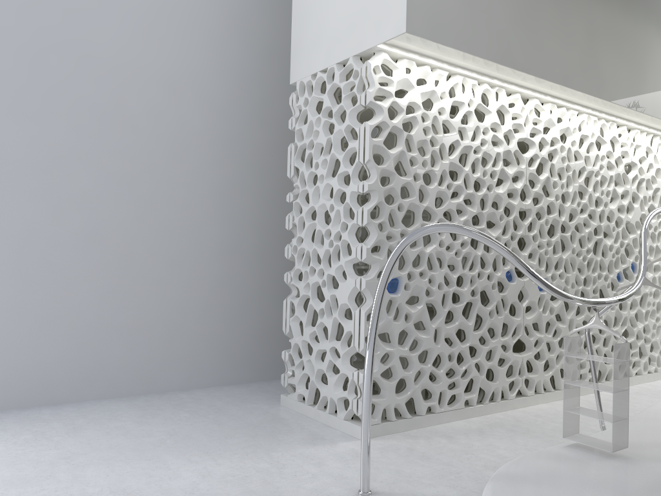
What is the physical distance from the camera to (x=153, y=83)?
5.84 m

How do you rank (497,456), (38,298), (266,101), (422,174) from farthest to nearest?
(266,101), (38,298), (422,174), (497,456)

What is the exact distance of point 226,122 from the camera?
630cm

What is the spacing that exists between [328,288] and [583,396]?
3.33m

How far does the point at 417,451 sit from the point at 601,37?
4.47m

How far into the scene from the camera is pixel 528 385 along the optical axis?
580 cm

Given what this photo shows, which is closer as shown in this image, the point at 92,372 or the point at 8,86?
the point at 8,86

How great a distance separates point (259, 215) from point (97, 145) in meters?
1.87

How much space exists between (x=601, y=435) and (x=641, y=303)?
3465mm

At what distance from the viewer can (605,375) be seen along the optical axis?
6.56m

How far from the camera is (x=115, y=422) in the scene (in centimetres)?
481

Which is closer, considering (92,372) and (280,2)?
(92,372)

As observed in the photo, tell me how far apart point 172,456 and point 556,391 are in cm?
402

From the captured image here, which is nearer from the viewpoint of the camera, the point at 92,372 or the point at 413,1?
the point at 413,1

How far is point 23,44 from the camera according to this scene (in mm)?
5157

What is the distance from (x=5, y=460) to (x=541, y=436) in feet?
13.2

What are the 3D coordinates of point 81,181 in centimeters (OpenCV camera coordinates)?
(-237, -63, 544)

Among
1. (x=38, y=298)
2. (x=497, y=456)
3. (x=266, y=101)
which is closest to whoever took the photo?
(x=497, y=456)

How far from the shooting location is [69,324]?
17.6 ft

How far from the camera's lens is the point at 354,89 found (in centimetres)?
473

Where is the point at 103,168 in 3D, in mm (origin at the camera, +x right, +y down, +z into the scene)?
(-2201, -767, 5554)

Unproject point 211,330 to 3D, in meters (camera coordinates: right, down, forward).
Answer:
(-1.29, 0.89, 6.20)

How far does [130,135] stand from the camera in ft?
18.7
